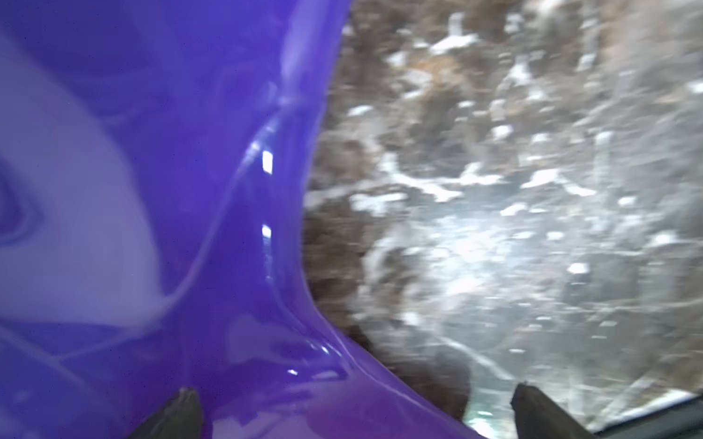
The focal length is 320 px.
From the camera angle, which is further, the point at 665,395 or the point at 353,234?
the point at 665,395

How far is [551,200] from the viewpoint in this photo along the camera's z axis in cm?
13.1

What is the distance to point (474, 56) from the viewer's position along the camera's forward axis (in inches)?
4.59

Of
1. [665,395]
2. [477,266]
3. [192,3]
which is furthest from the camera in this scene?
[665,395]

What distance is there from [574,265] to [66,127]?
0.205 meters

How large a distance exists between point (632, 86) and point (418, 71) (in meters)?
0.087

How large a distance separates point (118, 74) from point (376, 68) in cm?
8.8

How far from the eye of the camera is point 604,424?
160 millimetres

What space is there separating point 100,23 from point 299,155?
7.4cm

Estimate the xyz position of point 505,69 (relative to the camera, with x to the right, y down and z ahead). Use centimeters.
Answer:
(5.8, -5.3, 11.8)

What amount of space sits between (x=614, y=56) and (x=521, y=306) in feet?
0.329

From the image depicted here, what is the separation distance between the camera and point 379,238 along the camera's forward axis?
128 millimetres

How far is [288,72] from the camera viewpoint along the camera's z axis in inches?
4.44

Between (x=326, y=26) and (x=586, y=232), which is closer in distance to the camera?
(x=326, y=26)

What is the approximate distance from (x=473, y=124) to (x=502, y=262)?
5.6cm

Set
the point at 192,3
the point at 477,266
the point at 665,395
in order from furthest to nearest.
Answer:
1. the point at 665,395
2. the point at 477,266
3. the point at 192,3

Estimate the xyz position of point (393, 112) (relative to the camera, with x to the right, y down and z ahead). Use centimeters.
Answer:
(1.6, -3.7, 11.8)

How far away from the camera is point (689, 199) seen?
0.448ft

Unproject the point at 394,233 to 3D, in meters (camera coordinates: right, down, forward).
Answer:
(0.018, 0.005, 0.128)

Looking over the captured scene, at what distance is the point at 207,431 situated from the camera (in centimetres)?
10.1

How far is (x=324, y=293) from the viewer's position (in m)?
0.131

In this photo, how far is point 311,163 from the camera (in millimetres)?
119

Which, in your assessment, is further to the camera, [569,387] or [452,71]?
[569,387]
